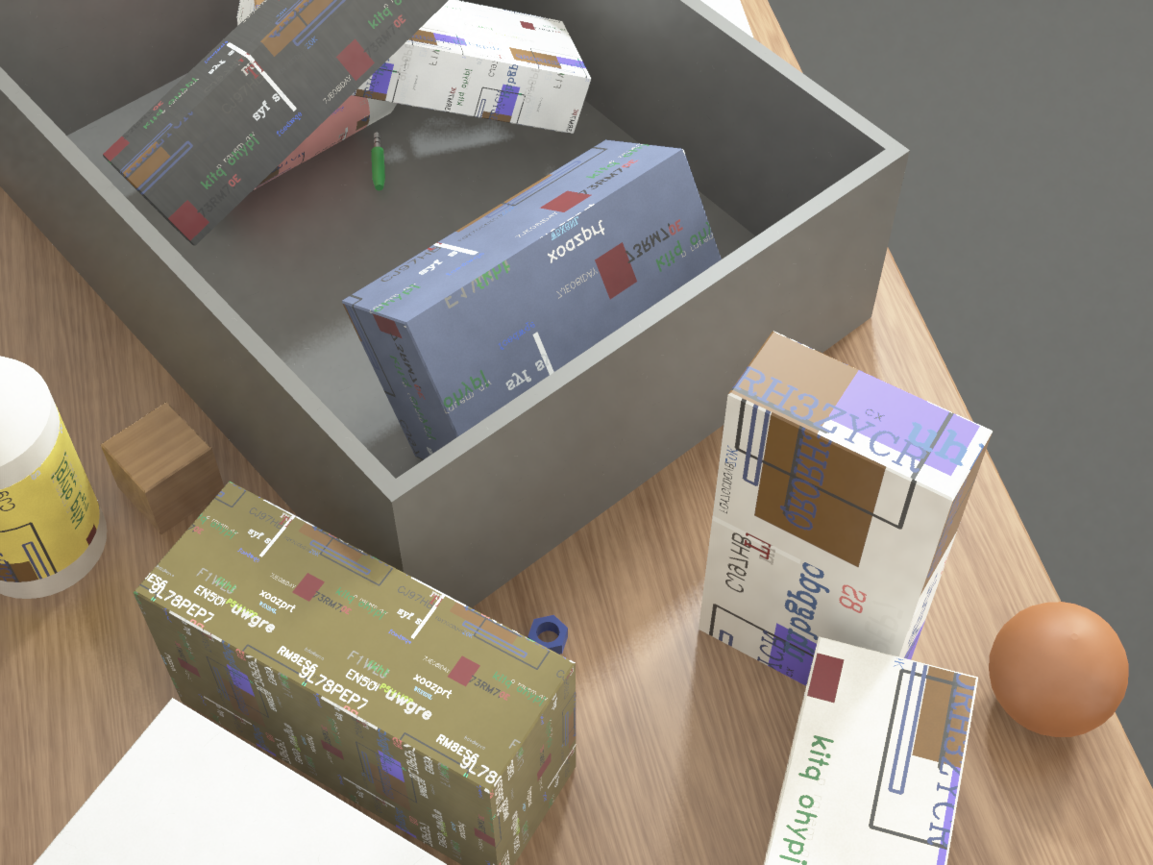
**Question:** Can you tell how far the cube at (163, 467) is from the camera in centimeters?
**Answer:** 74.0 centimetres

**Question:** delta depth the spot at pixel (382, 430) vs the spot at pixel (382, 745) in centimeters?
**Answer:** 18.7 centimetres

**Question:** Please tell me the depth of the spot at pixel (901, 792) as seen from the camera. Use centimeters.
**Answer:** 60.7 centimetres

**Question:** What distance separates the spot at pixel (382, 430) from the cube at (163, 467) in centimeters?
**Answer:** 11.1 centimetres

